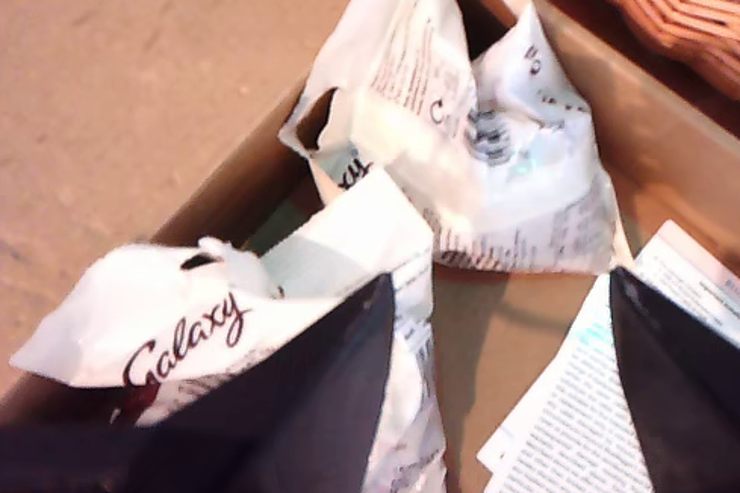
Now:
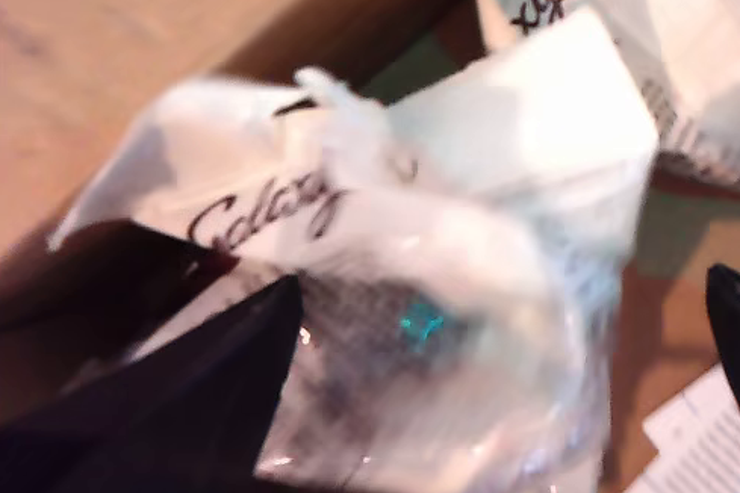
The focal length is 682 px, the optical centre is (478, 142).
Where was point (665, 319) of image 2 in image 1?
[481, 374]
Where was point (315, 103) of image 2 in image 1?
[210, 259]
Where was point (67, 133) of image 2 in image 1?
[43, 307]
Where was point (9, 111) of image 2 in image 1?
[1, 299]
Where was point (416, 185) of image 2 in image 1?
[289, 298]
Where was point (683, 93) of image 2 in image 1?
[442, 213]
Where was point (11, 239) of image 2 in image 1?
[7, 387]
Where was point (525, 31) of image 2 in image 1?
[347, 189]
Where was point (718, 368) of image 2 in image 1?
[522, 401]
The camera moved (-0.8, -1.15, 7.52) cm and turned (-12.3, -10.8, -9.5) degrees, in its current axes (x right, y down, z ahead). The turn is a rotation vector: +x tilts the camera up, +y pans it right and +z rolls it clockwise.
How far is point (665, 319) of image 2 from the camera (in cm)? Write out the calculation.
Same point in image 1: (481, 374)
Lens distortion: small
With the camera's turn undone = (481, 374) rotated by (12.3, 10.8, 9.5) degrees = (582, 230)
Shift in y = 230 - 319 = -89 px
Pixels from centre = 230 - 142 = 88 px
Depth = (focal length × move down - pixels from centre × move ahead) / shift = (682 × (-1.15) - 88 × 7.52) / (-89) = (-784.3 - 661.76) / (-89) = -1446.06 / (-89) = 16.2 cm
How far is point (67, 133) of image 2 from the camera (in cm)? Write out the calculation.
Same point in image 1: (43, 307)
Lens distortion: small
With the camera's turn undone = (43, 307) rotated by (12.3, 10.8, 9.5) degrees = (204, 94)
Shift in x = 204 - 67 = 137 px
Pixels from centre = 204 - 478 = -274 px
Depth = (focal length × move right - pixels from centre × move ahead) / shift = (682 × (-0.8) - (-274) × 7.52) / 137 = (-545.6 - (-2060.48)) / 137 = 1514.88 / 137 = 11.1 cm
